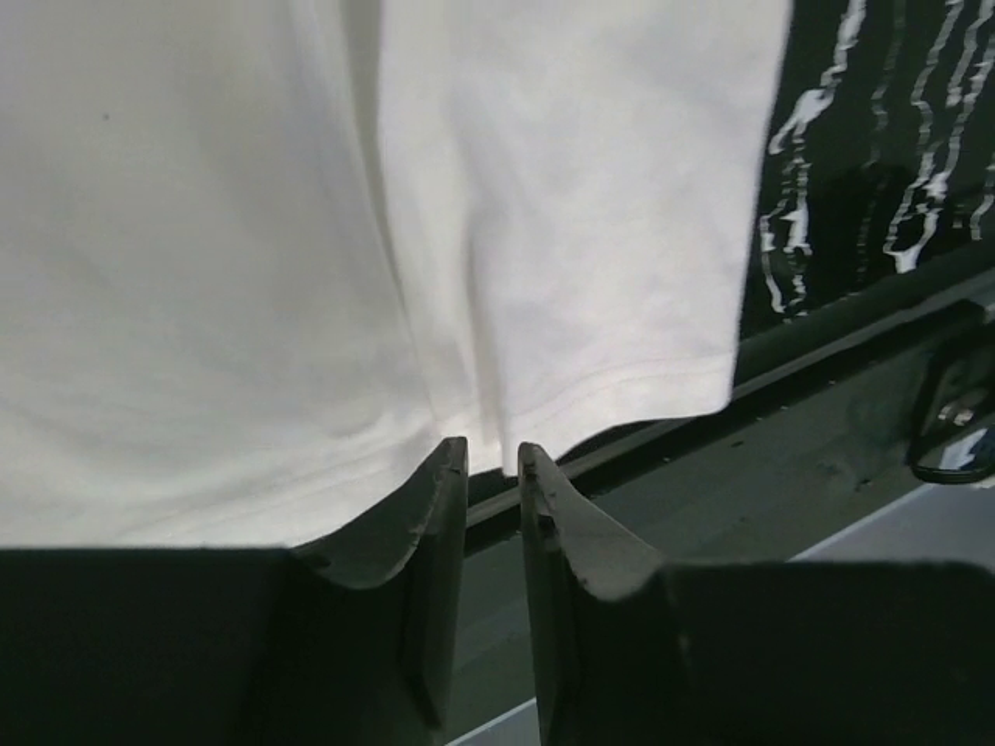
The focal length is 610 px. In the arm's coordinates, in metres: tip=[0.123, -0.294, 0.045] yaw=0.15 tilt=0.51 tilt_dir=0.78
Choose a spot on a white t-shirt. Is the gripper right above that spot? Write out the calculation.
White t-shirt: pixel (319, 237)
Going straight down, the gripper lands at: (444, 385)
Gap right in the picture ≈ -0.029 m
Gap up in the picture ≈ 0.049 m
Picture right, in the arm's axes = (cos(yaw), sin(yaw)) = (cos(0.15), sin(0.15)) = (0.989, 0.149)
Picture up, in the arm's axes = (-sin(yaw), cos(yaw)) = (-0.149, 0.989)
Move = gap right × picture right + gap up × picture up = -0.029 × (0.989, 0.149) + 0.049 × (-0.149, 0.989) = (-0.036, 0.044) m
New position = tip + move = (0.123, -0.294) + (-0.036, 0.044) = (0.087, -0.250) m
Distance to move = √((-0.036)² + 0.044²) = 0.057 m
Lined up (within 0.02 m)? 0.057 ≥ 0.02, so no
